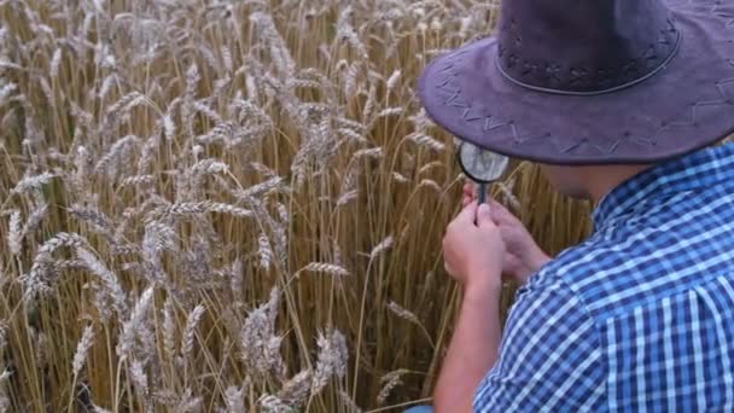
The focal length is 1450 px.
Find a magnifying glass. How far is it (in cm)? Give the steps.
Pixel: (482, 167)
Opposite edges: (466, 143), (490, 182)
Size in the image = √((490 − 466)² + (182 − 143)²) = 46 px
Real size ≈ 6.5 cm
Distance from the camera = focal length × real size / size in the image = 1450 × 6.5 / 46 = 204.9 cm
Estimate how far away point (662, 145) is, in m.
1.591
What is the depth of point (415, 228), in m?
2.394
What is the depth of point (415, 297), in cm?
242.1
